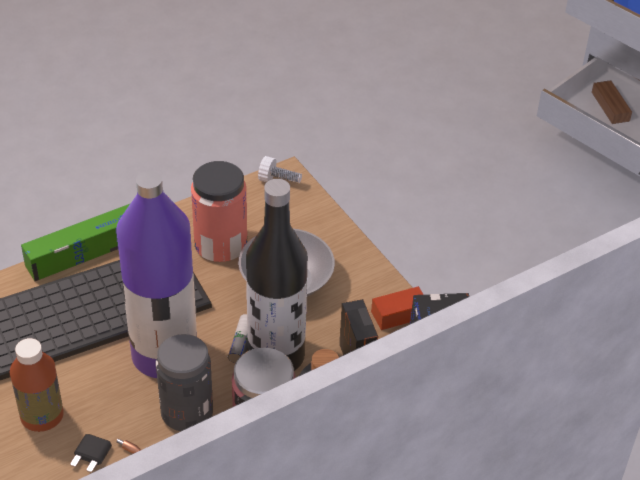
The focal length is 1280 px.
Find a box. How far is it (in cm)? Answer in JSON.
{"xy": [72, 245], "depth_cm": 178.2}
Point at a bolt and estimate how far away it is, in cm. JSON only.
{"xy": [275, 171], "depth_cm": 192.8}
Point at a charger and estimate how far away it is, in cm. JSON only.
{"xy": [91, 451], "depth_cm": 157.4}
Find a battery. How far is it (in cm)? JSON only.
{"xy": [239, 340], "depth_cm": 169.6}
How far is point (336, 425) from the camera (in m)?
1.087
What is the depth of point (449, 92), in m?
3.305
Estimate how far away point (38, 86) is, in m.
3.276
